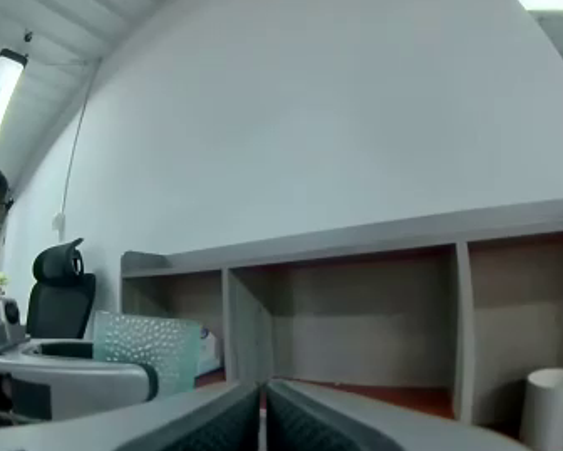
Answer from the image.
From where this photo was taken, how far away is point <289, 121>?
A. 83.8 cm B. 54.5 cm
B
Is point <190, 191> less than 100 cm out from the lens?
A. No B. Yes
B
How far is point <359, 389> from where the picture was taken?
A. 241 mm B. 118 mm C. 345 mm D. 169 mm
C
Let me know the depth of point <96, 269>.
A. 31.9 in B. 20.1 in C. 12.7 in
A
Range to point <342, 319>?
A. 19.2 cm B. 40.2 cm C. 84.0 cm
B
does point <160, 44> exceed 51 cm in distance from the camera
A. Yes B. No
A
